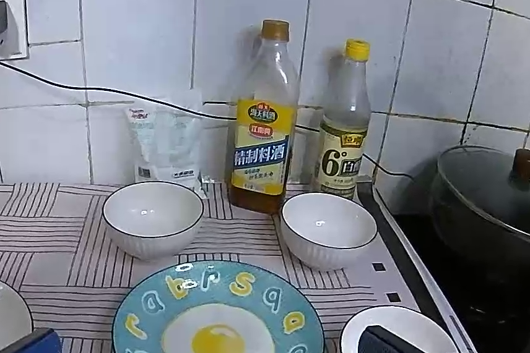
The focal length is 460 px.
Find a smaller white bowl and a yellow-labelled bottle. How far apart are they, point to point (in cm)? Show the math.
Smaller white bowl: pixel (151, 219), depth: about 57.5 cm
Yellow-labelled bottle: pixel (268, 96), depth: about 54.5 cm
Difference across the image: about 20.8 cm
Depth difference = 57.5 - 54.5 = 3.0 cm
Total distance = sqrt(difference across the image^2 + depth difference^2) = sqrt(20.8^2 + 3.0^2) = 21.0 cm
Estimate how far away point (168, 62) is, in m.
0.585
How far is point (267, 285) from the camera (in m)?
0.488
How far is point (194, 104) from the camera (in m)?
0.596
